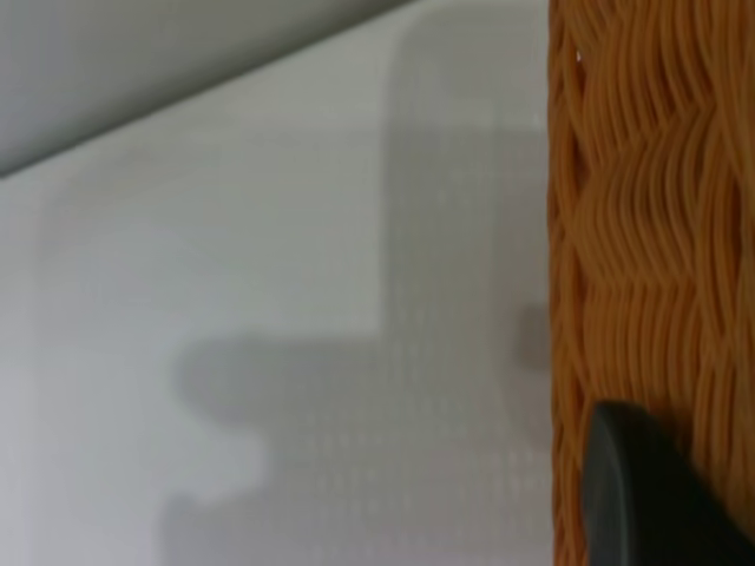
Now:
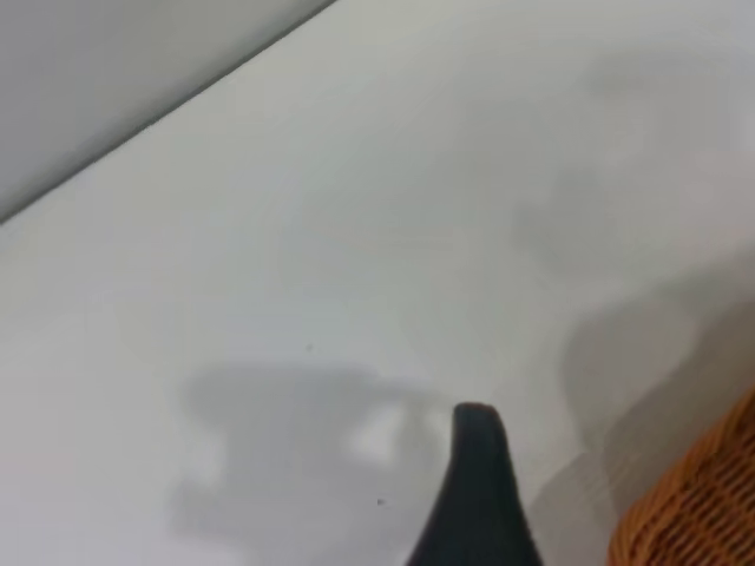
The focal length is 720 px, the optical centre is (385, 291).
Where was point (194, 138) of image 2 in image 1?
[484, 19]
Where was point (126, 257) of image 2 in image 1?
[378, 153]
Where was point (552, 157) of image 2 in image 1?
out of view
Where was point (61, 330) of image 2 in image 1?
[285, 229]
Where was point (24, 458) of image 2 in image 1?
[213, 381]
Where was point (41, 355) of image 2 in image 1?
[256, 255]
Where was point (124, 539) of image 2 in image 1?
[323, 516]
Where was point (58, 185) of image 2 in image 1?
[303, 50]
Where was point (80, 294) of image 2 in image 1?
[315, 188]
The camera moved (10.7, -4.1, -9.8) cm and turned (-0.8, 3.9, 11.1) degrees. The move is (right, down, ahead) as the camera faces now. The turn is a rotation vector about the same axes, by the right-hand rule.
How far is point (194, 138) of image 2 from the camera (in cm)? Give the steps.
Match in image 1: (484, 19)
Lens distortion: small
Without the rotation = (484, 19) rotated by (0.8, -3.9, -11.1) degrees = (380, -1)
Parallax in x = 380 − 194 = 186 px
Pixels from centre = 380 − 385 = -5 px
Depth = (focal length × move right − pixels from centre × move ahead) ÷ parallax = (720 × 10.7 − (-5) × (-9.8)) ÷ 186 = (7704 − 49) ÷ 186 = 7655 ÷ 186 = 41.2 cm
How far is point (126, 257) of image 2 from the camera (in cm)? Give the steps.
Match in image 1: (378, 153)
Lens distortion: small
Without the rotation = (378, 153) rotated by (0.8, -3.9, -11.1) degrees = (301, 151)
Parallax in x = 301 − 126 = 175 px
Pixels from centre = 301 − 385 = -84 px
Depth = (focal length × move right − pixels from centre × move ahead) ÷ parallax = (720 × 10.7 − (-84) × (-9.8)) ÷ 175 = (7704 − 823.2) ÷ 175 = 6880.8 ÷ 175 = 39.3 cm
